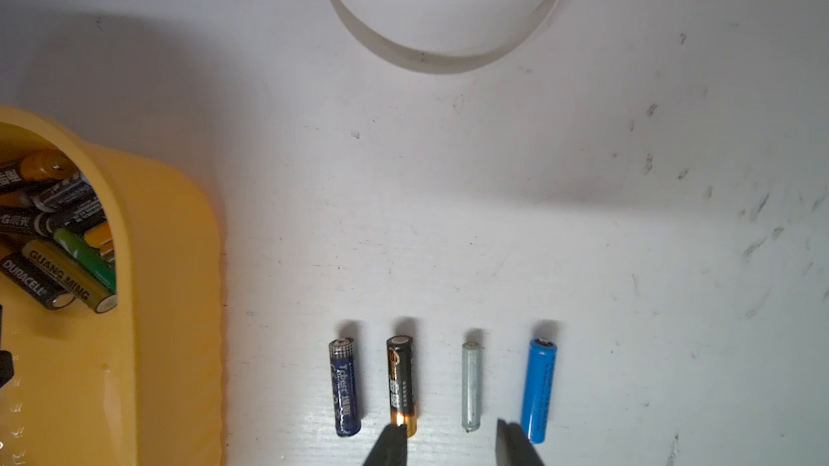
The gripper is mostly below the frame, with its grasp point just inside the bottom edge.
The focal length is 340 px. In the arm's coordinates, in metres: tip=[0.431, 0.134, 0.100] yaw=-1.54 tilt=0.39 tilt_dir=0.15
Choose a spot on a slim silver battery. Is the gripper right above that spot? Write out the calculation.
Slim silver battery: at (471, 348)
Going straight down, the gripper lands at: (456, 336)
Error right in the image ≈ 0.008 m
Error up in the image ≈ -0.004 m
Image right, in the arm's axes = (cos(yaw), sin(yaw)) = (cos(-1.54), sin(-1.54)) = (0.031, -1.000)
Image up, in the arm's axes = (-sin(yaw), cos(yaw)) = (1.000, 0.031)
Move = error right × image right + error up × image up = 0.008 × (0.031, -1.000) + (-0.004) × (1.000, 0.031) = (-0.004, -0.008) m
New position = tip + move = (0.431, 0.134) + (-0.004, -0.008) = (0.427, 0.126) m
Distance to move = √((-0.004)² + (-0.008)²) = 0.009 m
Lined up (within 0.02 m)? 0.009 < 0.02, so yes
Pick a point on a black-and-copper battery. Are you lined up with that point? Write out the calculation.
Black-and-copper battery: at (399, 344)
Going straight down, the gripper lands at: (456, 336)
Error right in the image ≈ -0.029 m
Error up in the image ≈ -0.001 m
Image right, in the arm's axes = (cos(yaw), sin(yaw)) = (cos(-1.54), sin(-1.54)) = (0.031, -1.000)
Image up, in the arm's axes = (-sin(yaw), cos(yaw)) = (1.000, 0.031)
Move = error right × image right + error up × image up = -0.029 × (0.031, -1.000) + (-0.001) × (1.000, 0.031) = (-0.002, 0.029) m
New position = tip + move = (0.431, 0.134) + (-0.002, 0.029) = (0.429, 0.163) m
Distance to move = √((-0.002)² + 0.029²) = 0.029 m
Lined up (within 0.02 m)? 0.029 ≥ 0.02, so no
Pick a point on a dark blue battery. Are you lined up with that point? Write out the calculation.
Dark blue battery: at (342, 346)
Going straight down, the gripper lands at: (456, 336)
Error right in the image ≈ -0.060 m
Error up in the image ≈ -0.003 m
Image right, in the arm's axes = (cos(yaw), sin(yaw)) = (cos(-1.54), sin(-1.54)) = (0.031, -1.000)
Image up, in the arm's axes = (-sin(yaw), cos(yaw)) = (1.000, 0.031)
Move = error right × image right + error up × image up = -0.060 × (0.031, -1.000) + (-0.003) × (1.000, 0.031) = (-0.005, 0.060) m
New position = tip + move = (0.431, 0.134) + (-0.005, 0.060) = (0.426, 0.194) m
Distance to move = √((-0.005)² + 0.060²) = 0.060 m
Lined up (within 0.02 m)? 0.060 ≥ 0.02, so no
